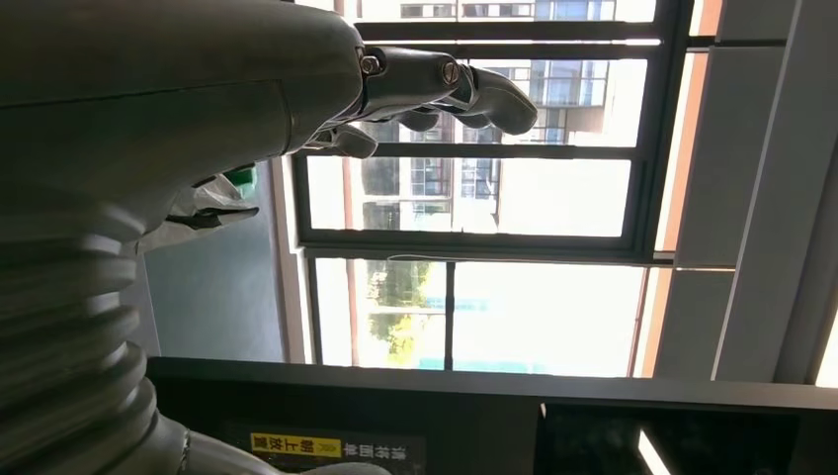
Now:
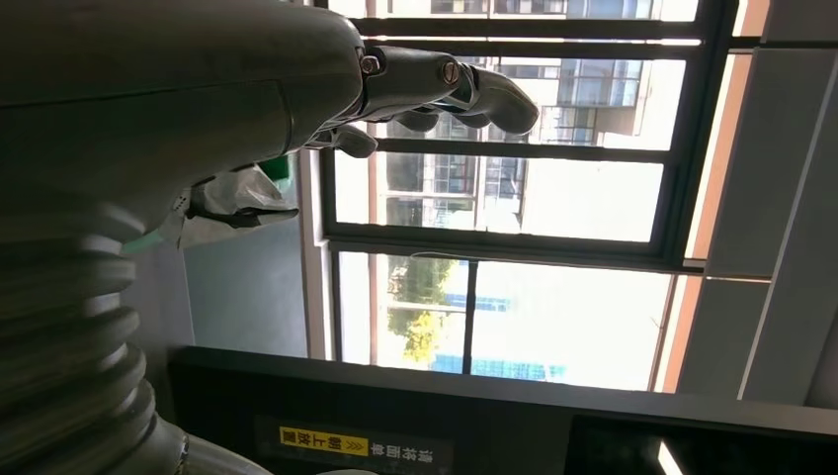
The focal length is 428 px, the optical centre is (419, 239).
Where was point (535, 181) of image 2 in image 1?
[509, 181]
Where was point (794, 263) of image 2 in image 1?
[756, 252]
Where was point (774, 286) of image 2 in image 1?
[738, 275]
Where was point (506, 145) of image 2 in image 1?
[480, 147]
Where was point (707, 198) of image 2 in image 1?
[673, 192]
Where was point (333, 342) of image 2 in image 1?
[313, 350]
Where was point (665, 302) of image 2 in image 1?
[639, 294]
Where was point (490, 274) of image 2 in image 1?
[468, 275]
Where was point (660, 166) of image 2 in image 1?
[628, 163]
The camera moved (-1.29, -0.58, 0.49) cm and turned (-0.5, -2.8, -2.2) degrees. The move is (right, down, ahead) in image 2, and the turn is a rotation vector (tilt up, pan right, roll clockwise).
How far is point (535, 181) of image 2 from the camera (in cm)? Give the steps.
Same point in image 1: (509, 181)
Lens distortion: small
Without the rotation = (509, 181) rotated by (0.5, 2.8, 2.2) degrees = (533, 180)
Parallax in x = 533 - 535 = -2 px, too small to triangulate
Depth by eye: about 267.6 cm
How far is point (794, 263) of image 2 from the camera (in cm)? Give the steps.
Same point in image 1: (756, 252)
Lens distortion: small
Without the rotation = (756, 252) rotated by (0.5, 2.8, 2.2) degrees = (790, 263)
Parallax in x = 790 - 794 = -4 px, too small to triangulate
Depth by eye: about 219.5 cm
